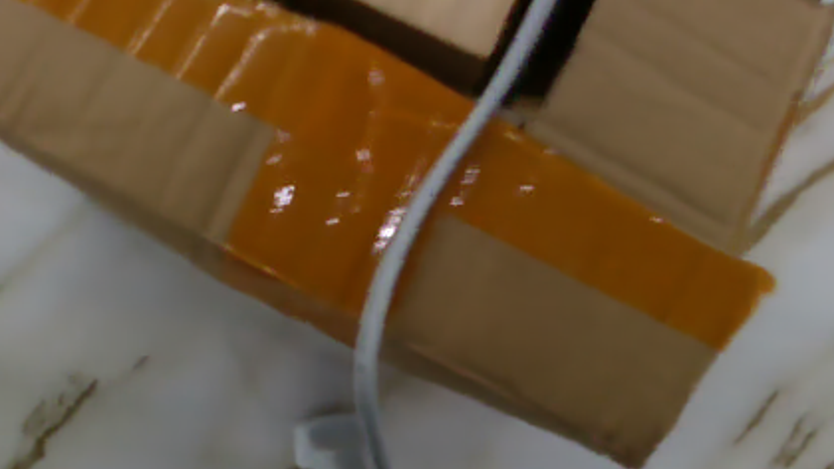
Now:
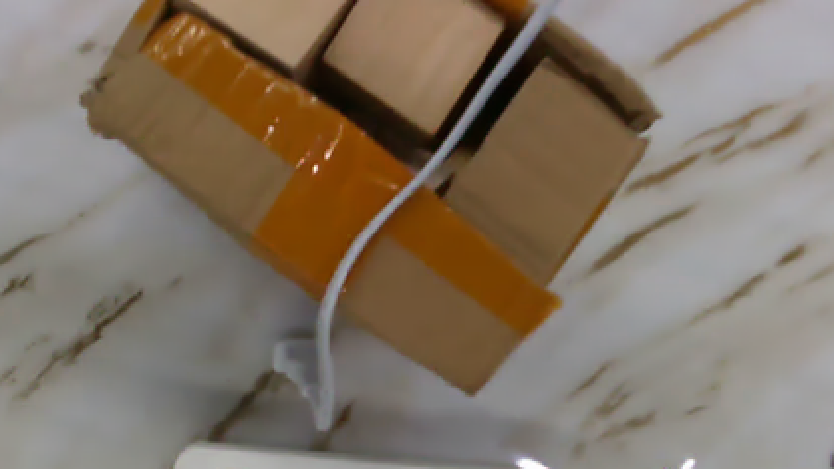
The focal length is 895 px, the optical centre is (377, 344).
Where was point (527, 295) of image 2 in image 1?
[711, 275]
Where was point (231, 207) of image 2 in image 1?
[178, 208]
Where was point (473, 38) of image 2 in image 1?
out of view
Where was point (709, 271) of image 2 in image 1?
out of view
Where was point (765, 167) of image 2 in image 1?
out of view
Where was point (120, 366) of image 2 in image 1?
out of view
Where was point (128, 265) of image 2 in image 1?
[71, 347]
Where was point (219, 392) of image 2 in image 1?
out of view
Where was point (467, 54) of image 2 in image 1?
out of view
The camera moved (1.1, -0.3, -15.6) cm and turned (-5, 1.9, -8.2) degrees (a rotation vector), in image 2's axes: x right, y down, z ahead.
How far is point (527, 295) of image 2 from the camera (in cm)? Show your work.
Match in image 1: (711, 275)
Lens distortion: small
Without the rotation = (711, 275) rotated by (5, -1.9, 8.2) degrees = (692, 244)
Disparity in x = 692 - 527 = 165 px
Pixels from centre = 692 - 377 = 315 px
Depth = (focal length * move right - pixels from centre * move ahead) / disparity = (895 * 1.1 - 315 * (-15.6)) / 165 = (984.5 - (-4914)) / 165 = 5898.5 / 165 = 35.7 cm
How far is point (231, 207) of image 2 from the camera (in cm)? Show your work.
Match in image 1: (178, 208)
Lens distortion: small
Without the rotation = (178, 208) rotated by (5, -1.9, 8.2) degrees = (170, 96)
Disparity in y = 96 - 207 = -111 px
Pixels from centre = 96 - 344 = -248 px
Depth = (focal length * move down - pixels from centre * move ahead) / disparity = (895 * (-0.3) - (-248) * (-15.6)) / (-111) = (-268.5 - 3868.8) / (-111) = -4137.3 / (-111) = 37.3 cm
